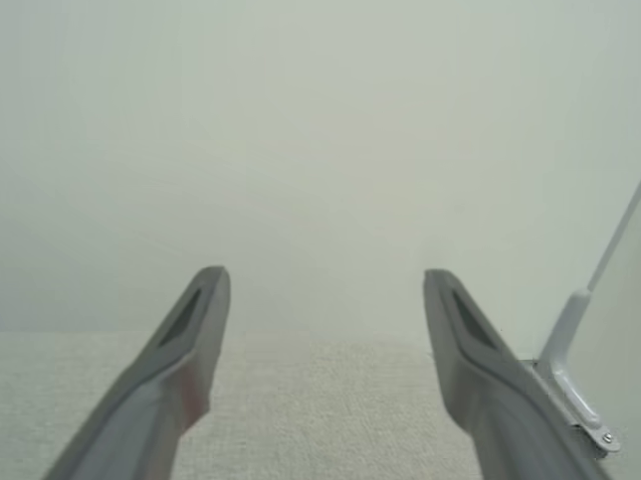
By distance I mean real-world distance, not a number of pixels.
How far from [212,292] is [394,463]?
0.260m

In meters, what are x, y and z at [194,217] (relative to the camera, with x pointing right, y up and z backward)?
(-0.158, 0.029, -0.611)

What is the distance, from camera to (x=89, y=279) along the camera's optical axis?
24.61 inches

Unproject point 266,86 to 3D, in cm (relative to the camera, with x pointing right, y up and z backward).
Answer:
(-6.2, 17.4, -55.4)

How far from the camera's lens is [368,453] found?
313 millimetres

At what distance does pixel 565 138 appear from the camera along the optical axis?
67.0 centimetres

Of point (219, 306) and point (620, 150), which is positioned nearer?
point (219, 306)

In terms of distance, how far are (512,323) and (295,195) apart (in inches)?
17.67

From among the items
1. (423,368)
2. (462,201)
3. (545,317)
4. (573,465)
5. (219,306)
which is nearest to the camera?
(573,465)

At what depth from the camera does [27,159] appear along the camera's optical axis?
0.538m

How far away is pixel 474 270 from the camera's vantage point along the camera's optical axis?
750mm

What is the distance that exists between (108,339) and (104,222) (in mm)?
257

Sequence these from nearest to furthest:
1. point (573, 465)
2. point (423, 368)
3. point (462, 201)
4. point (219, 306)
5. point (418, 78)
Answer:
point (573, 465), point (219, 306), point (423, 368), point (418, 78), point (462, 201)

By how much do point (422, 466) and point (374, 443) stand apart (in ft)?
0.107

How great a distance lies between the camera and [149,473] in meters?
0.066

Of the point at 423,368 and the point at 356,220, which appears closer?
the point at 423,368

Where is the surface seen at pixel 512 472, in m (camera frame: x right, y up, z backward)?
(0.027, -0.032, -0.068)

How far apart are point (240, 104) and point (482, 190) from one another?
1.146 ft

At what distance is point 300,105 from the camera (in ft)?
1.878

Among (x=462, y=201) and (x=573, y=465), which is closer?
(x=573, y=465)

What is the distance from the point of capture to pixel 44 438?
27.0 centimetres

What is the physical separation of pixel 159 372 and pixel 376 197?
59.0 centimetres

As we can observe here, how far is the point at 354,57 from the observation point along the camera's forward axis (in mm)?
559
